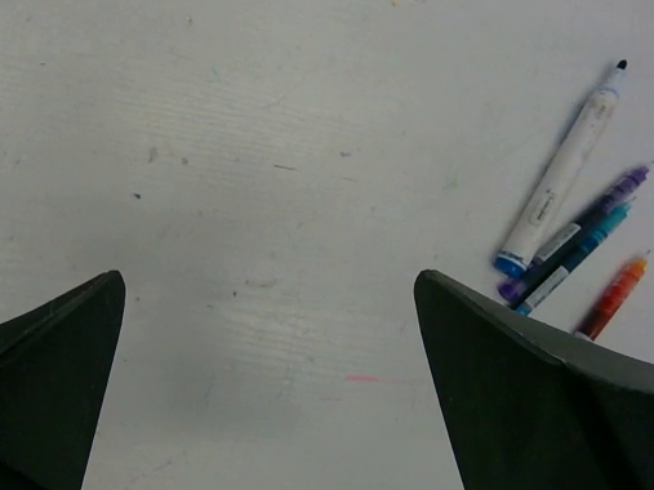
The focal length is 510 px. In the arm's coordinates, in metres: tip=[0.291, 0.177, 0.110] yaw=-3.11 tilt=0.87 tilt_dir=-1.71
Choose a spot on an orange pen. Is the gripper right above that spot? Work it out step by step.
Orange pen: pixel (628, 277)
Going straight down, the gripper lands at: (229, 236)
Gap right in the image ≈ 0.233 m
Gap up in the image ≈ -0.028 m
Image right, in the arm's axes = (cos(yaw), sin(yaw)) = (cos(-3.11), sin(-3.11)) = (-1.000, -0.032)
Image up, in the arm's axes = (-sin(yaw), cos(yaw)) = (0.032, -1.000)
Move = gap right × image right + gap up × image up = 0.233 × (-1.000, -0.032) + (-0.028) × (0.032, -1.000) = (-0.234, 0.021) m
New position = tip + move = (0.291, 0.177) + (-0.234, 0.021) = (0.057, 0.198) m
Length of the move = √((-0.234)² + 0.021²) = 0.235 m
Lined up (within 0.02 m)? 0.235 ≥ 0.02, so no
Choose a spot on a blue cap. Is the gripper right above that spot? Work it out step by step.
Blue cap: pixel (511, 264)
Going straight down, the gripper lands at: (229, 236)
Gap right in the image ≈ 0.149 m
Gap up in the image ≈ -0.017 m
Image right, in the arm's axes = (cos(yaw), sin(yaw)) = (cos(-3.11), sin(-3.11)) = (-1.000, -0.032)
Image up, in the arm's axes = (-sin(yaw), cos(yaw)) = (0.032, -1.000)
Move = gap right × image right + gap up × image up = 0.149 × (-1.000, -0.032) + (-0.017) × (0.032, -1.000) = (-0.150, 0.012) m
New position = tip + move = (0.291, 0.177) + (-0.150, 0.012) = (0.141, 0.189) m
Length of the move = √((-0.150)² + 0.012²) = 0.150 m
Lined up (within 0.02 m)? 0.150 ≥ 0.02, so no
